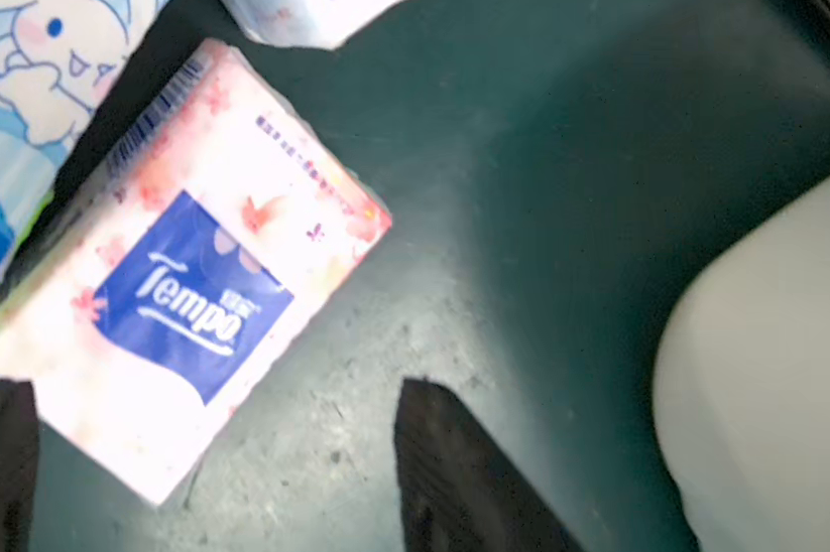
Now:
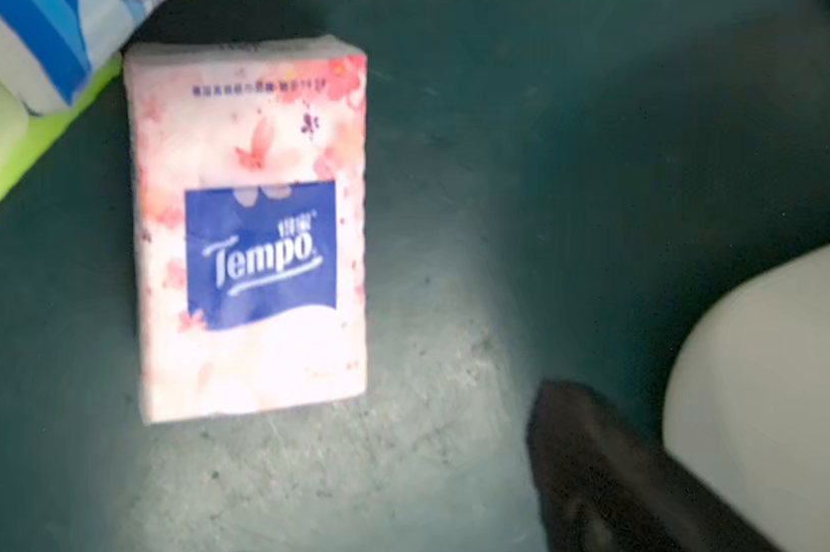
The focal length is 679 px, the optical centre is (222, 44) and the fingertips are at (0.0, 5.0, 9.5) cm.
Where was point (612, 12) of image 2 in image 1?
[544, 24]
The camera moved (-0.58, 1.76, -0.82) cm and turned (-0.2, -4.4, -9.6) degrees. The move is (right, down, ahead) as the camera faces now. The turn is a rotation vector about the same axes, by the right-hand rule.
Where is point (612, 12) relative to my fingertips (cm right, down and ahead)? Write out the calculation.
Match in image 1: (544, 24)
Lens distortion: small
With the camera's turn undone = (544, 24) rotated by (0.2, 4.4, 9.6) degrees = (609, 81)
Shift in y = 81 - 12 = 69 px
Pixels from centre = 81 - 44 = 37 px
Depth = (focal length * move down - pixels from centre * move ahead) / shift = (679 * 1.76 - 37 * (-0.82)) / 69 = (1195.04 - (-30.34)) / 69 = 1225.38 / 69 = 17.8 cm
Right of the camera = (x - centre x) * depth / focal length = (612 - 222) * 17.8 / 679 = 10.2 cm
Down from the camera = (y - centre y) * depth / focal length = (12 - 44) * 17.8 / 679 = -0.8 cm
Offset = (right, down, depth) - fingertips = (10.2, -0.8, 17.8) - (0.0, 5.0, 9.5) = (10.2, -5.8, 8.3) cm
Would closing now pinch that exact spot? no
